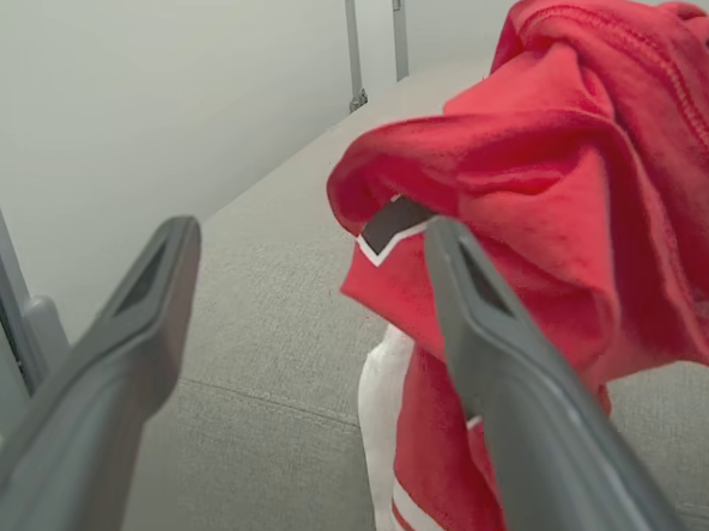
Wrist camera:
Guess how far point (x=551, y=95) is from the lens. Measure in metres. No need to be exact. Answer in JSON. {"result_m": 0.15}
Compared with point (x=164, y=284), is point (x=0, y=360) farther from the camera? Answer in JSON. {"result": true}
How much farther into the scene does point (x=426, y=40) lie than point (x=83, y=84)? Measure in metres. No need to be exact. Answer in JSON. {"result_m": 0.59}
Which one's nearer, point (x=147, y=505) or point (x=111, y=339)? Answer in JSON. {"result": "point (x=111, y=339)"}
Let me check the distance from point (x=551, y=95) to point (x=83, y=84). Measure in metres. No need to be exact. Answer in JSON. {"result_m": 0.72}
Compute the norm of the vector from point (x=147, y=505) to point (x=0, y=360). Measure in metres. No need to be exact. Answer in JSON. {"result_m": 0.35}
